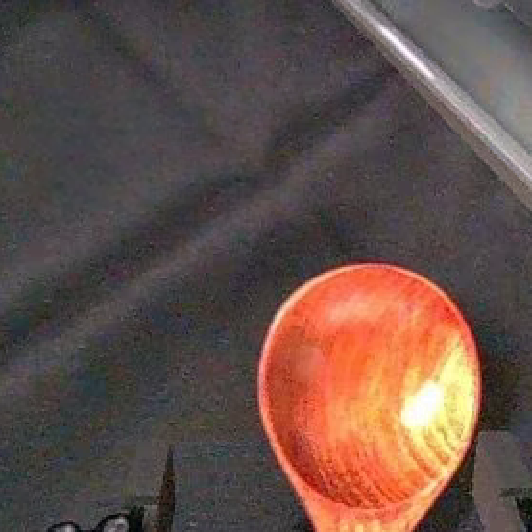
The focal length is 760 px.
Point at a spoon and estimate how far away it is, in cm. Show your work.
Location: (371, 362)
Edge pixels: (283, 468), (479, 395)
Span in the image = sqrt((479 - 283)^2 + (468 - 395)^2) = 209 px
True span: about 5.6 cm
Distance = focal length * true span / span in the image = 760 * 5.6 / 209 = 20.4 cm
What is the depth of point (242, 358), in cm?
23.9
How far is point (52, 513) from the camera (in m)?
0.218
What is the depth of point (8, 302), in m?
0.247
